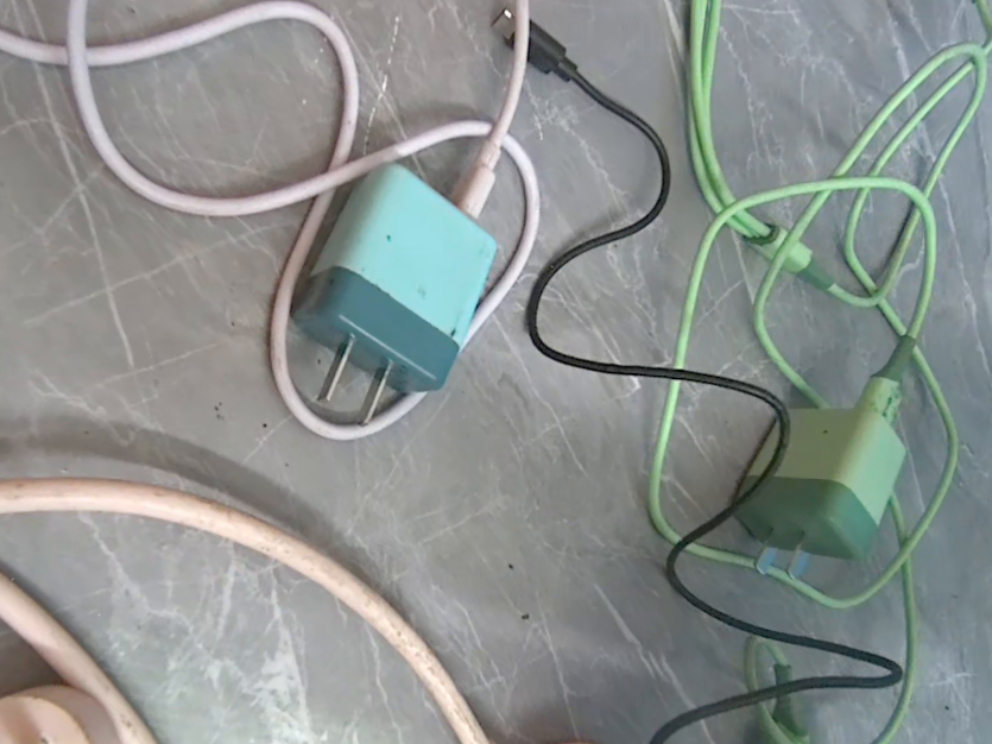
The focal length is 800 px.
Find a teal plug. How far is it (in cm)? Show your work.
Location: (402, 265)
Opposite edges: (315, 262), (468, 331)
Apparent size = √((468 − 315)² + (331 − 262)²) = 168 px
Actual size ≈ 4.4 cm
Distance = focal length × actual size / apparent size = 800 × 4.4 / 168 = 21.0 cm
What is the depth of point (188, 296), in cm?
20.9
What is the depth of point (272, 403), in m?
0.220
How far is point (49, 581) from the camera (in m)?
0.194
